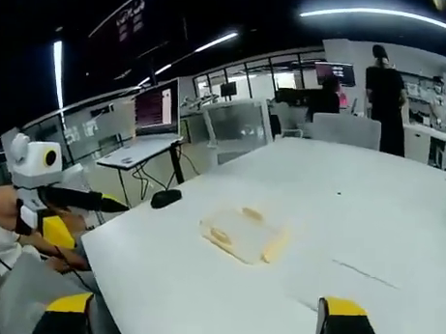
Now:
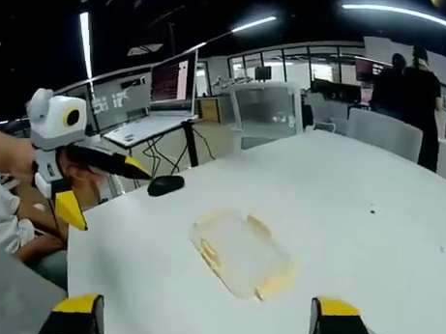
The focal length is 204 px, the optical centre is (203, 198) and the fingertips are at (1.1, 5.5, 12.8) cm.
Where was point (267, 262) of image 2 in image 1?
[265, 237]
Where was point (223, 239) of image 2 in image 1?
[228, 226]
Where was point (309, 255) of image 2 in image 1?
[296, 229]
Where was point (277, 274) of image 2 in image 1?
[275, 244]
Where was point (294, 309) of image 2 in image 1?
[294, 264]
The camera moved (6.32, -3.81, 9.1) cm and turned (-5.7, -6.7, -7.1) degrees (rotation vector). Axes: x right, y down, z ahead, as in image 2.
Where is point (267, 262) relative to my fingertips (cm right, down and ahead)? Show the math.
In image 1: (265, 237)
Lens distortion: small
Without the rotation = (265, 237) rotated by (5.7, 6.7, 7.1) degrees = (287, 227)
Disparity in y = 227 - 262 = -35 px
Pixels from centre = 227 - 198 = 29 px
Depth = (focal length * move down - pixels from centre * move ahead) / disparity = (204 * (-3.81) - 29 * 9.1) / (-35) = (-777.24 - 263.9) / (-35) = -1041.14 / (-35) = 29.7 cm
Right of the camera ~ 10.0 cm
Down from the camera ~ 9.9 cm
Offset = (right, down, depth) - fingertips = (10.0, 9.9, 29.7) - (1.1, 5.5, 12.8) = (8.9, 4.4, 16.9) cm
Between the fingers? no
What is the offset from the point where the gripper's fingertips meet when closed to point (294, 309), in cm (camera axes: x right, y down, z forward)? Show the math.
In image 1: (294, 264)
Lens distortion: too large to triangulate
Depth by eye ~ 21.2 cm
Right of the camera ~ 11.5 cm
Down from the camera ~ 14.1 cm
Offset = (right, down, depth) - fingertips = (11.5, 14.1, 21.2) - (1.1, 5.5, 12.8) = (10.4, 8.6, 8.4) cm
Between the fingers? no
